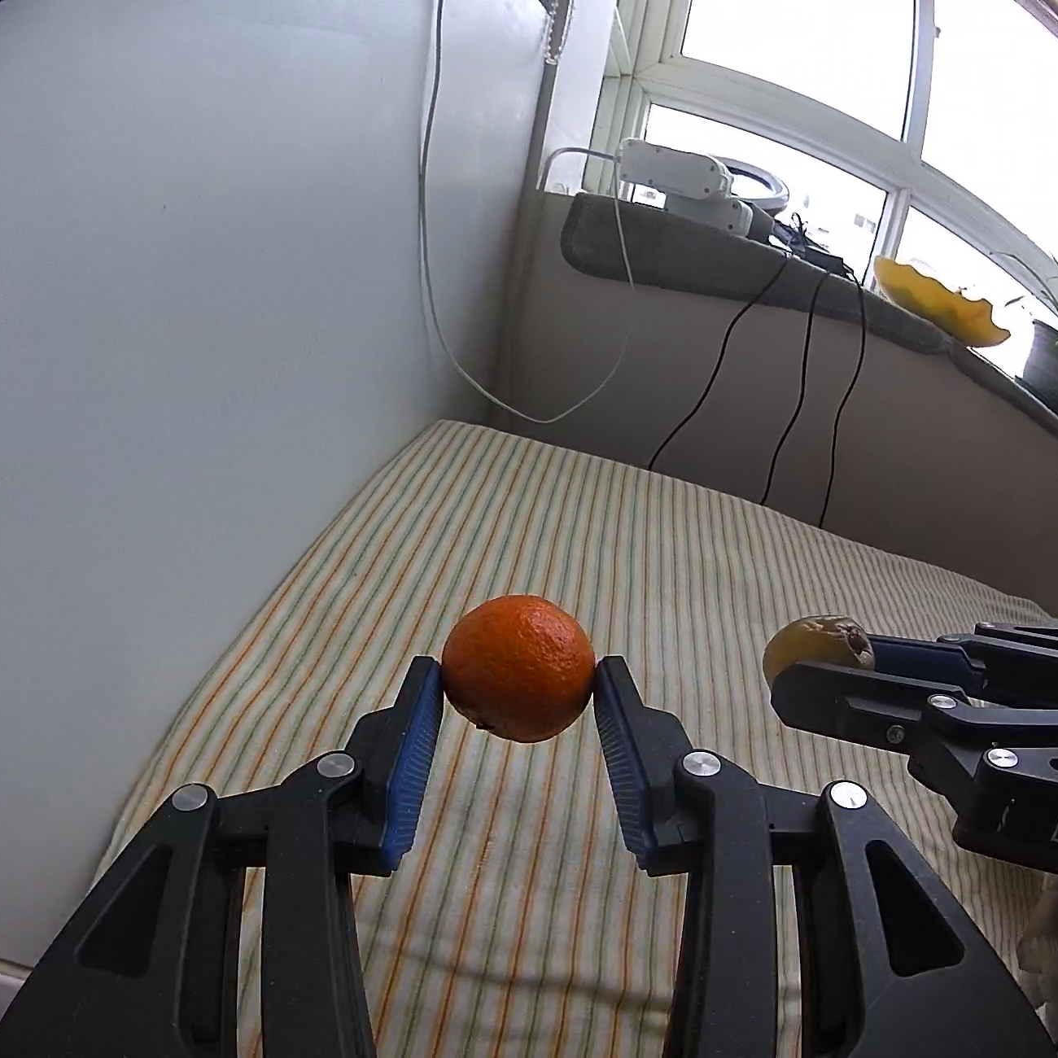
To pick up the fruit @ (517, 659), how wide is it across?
36 millimeters
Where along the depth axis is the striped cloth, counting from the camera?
128 millimeters
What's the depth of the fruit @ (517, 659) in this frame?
108 millimeters
